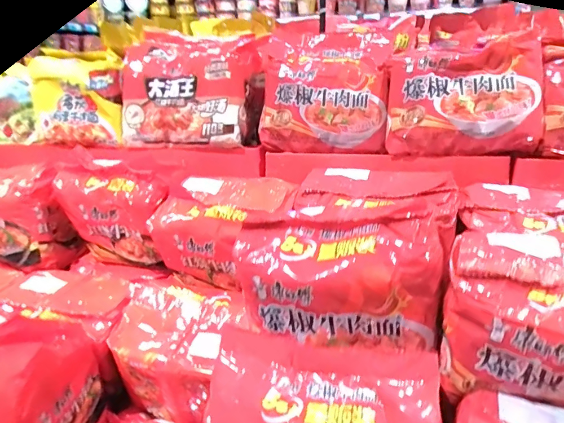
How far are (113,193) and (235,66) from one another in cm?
26.2

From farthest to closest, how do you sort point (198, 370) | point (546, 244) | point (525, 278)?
point (198, 370), point (546, 244), point (525, 278)

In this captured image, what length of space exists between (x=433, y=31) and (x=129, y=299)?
0.961 metres

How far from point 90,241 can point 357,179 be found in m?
0.442

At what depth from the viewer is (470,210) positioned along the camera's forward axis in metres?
0.499

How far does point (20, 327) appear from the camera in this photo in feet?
1.400

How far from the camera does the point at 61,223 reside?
27.95 inches

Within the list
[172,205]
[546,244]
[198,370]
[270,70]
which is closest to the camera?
[546,244]

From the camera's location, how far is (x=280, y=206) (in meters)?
0.539

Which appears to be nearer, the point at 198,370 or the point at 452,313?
the point at 452,313

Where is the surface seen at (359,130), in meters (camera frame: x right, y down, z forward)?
(0.114, -0.119, 0.611)

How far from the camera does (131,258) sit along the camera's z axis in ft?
2.224

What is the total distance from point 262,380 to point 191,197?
28.9 centimetres

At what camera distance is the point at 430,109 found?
0.560 meters

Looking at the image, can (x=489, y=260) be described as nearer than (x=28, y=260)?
Yes

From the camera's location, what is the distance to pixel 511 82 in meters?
0.539

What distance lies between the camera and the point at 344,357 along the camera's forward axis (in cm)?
37.7

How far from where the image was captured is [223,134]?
643 mm

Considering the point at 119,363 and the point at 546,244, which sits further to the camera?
the point at 119,363

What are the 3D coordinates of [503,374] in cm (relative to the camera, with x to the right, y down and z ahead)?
(18.3, 13.4, 34.2)

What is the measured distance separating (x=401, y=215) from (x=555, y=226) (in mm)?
204

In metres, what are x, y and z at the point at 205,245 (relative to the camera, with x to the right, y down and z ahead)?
(-0.100, 0.044, 0.539)

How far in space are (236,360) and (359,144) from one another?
36.7 cm
